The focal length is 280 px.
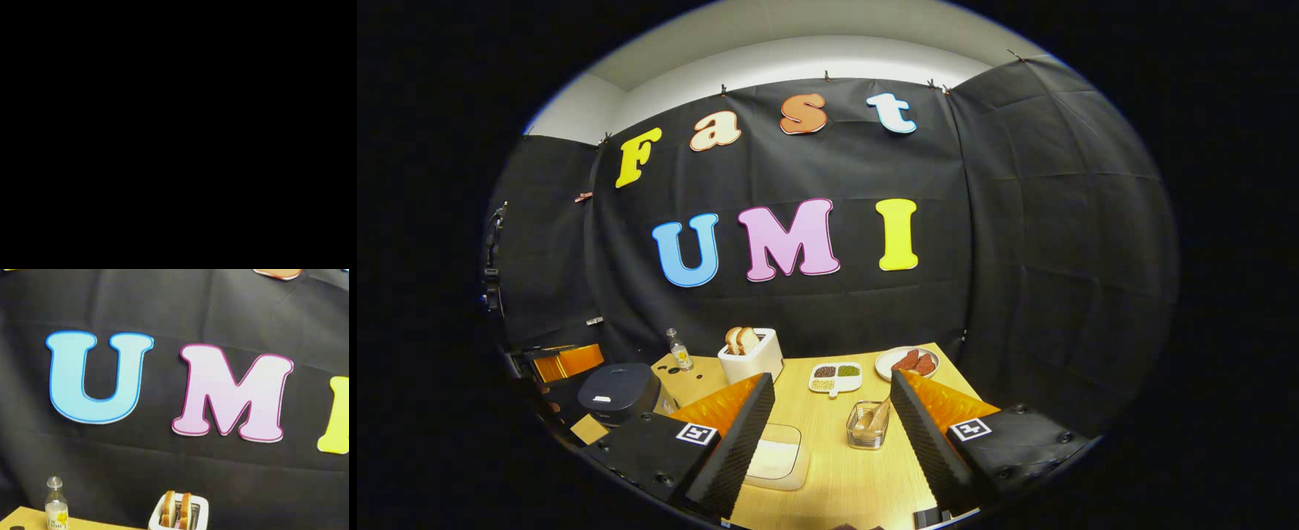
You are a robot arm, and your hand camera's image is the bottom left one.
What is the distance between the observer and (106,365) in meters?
0.794

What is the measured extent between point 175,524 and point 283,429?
1.546ft

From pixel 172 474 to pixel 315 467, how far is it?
47.4cm

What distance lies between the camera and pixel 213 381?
31.69 inches

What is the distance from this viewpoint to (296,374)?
0.792 meters

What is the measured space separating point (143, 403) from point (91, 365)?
0.201m

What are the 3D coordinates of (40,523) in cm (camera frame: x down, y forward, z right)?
(41.0, 67.7, -40.8)

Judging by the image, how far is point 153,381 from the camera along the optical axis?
800 mm

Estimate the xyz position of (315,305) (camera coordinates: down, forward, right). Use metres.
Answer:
(-0.374, 0.783, 0.461)

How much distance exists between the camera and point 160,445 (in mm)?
793

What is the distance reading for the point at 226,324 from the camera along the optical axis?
0.802m

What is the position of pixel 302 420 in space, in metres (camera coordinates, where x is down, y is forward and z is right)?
(0.067, 0.796, 0.401)

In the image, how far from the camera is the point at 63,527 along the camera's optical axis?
2.036ft

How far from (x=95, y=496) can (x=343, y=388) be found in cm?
87.6

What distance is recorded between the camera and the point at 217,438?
80.2 centimetres

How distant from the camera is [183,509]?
0.537 m

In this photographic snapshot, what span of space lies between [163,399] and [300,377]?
17.04 inches

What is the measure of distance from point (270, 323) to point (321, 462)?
0.533 m
